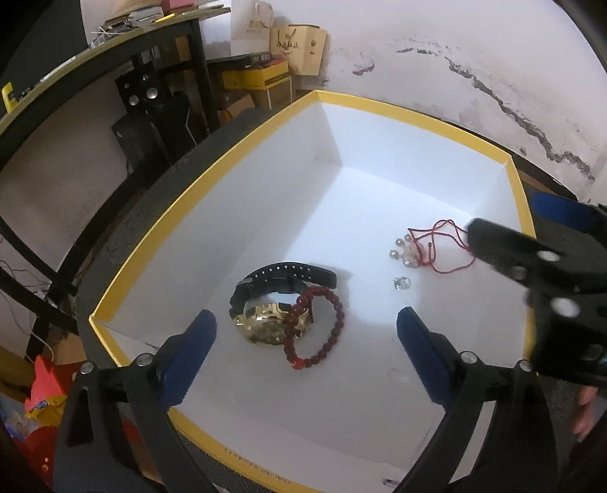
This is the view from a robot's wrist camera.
**Question:** Locate a watch and estimate the distance from the camera (centimeters). Write n/a for anything that's not in the picture.
**Answer:** (271, 322), 16 centimetres

**Question:** Say the depth of the yellow-rimmed box at pixel (213, 182). Round it. Write n/a for anything that's not in the picture.
**Answer:** Close to 16 centimetres.

**Question:** Let me know the depth of the point at (386, 203). Round it.
**Answer:** I'd estimate 27 centimetres.

